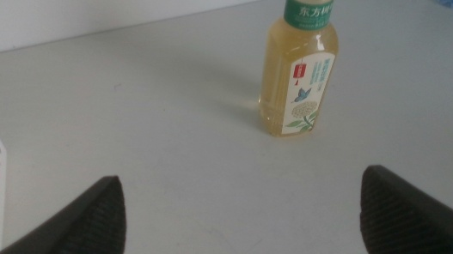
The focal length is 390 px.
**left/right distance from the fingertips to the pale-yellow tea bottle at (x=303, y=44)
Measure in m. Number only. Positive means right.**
0.057

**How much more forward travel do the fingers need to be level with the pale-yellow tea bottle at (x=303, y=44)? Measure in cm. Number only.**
23.0

